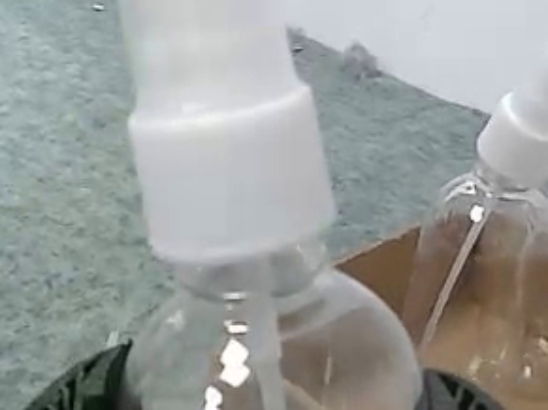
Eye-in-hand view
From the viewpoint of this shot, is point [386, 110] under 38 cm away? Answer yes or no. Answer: No.
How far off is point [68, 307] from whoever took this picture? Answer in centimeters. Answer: I'd estimate 34.5 cm.
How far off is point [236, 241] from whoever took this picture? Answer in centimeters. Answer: About 9.8 cm.
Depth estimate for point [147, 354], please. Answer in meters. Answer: Around 0.116 m.
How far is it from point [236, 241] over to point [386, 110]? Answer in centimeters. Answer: roughly 45.9 cm
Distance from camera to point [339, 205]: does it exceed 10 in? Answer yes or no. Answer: Yes.
